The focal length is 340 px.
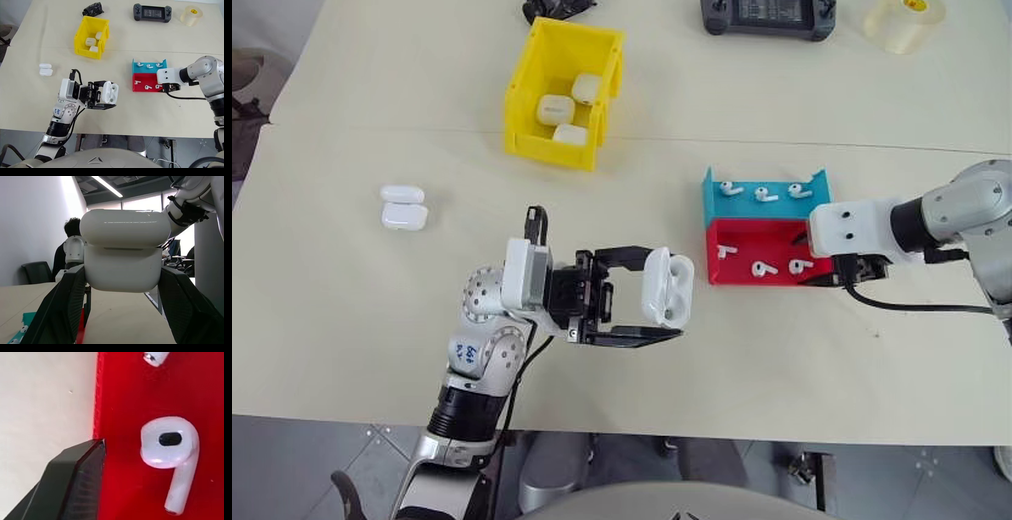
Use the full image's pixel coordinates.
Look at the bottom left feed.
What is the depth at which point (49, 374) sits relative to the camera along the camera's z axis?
0.129 meters

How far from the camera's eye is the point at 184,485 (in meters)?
0.111

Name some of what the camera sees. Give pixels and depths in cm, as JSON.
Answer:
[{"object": "earbud", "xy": [170, 455], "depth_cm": 10.7}]

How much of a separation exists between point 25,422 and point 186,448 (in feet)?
0.204

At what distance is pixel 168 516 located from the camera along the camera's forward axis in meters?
0.113

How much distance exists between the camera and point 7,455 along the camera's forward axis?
134 millimetres

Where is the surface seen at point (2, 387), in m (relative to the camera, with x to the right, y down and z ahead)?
(-0.040, -0.018, 0.132)

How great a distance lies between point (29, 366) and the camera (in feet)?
0.426

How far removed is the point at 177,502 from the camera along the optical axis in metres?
0.111

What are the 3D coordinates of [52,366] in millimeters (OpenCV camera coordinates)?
(-22, -26, 129)

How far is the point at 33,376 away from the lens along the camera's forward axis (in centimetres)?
13.0

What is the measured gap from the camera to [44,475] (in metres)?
0.076

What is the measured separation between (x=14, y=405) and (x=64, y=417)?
19 millimetres
